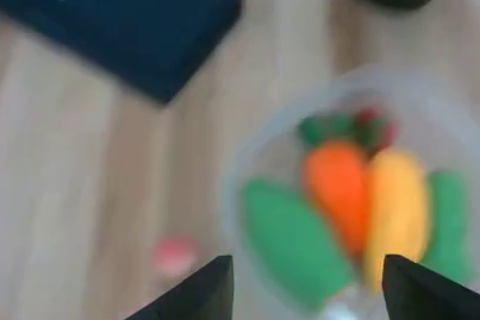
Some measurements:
Q: how long the carrot at (336, 161) is (millimeters)? No need to be exact. Format: JSON
A: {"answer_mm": 61}
Q: Looking at the picture, what's the actual width of the carrot at (336, 161) (millimeters)? No need to be exact. Format: JSON
A: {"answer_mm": 34}
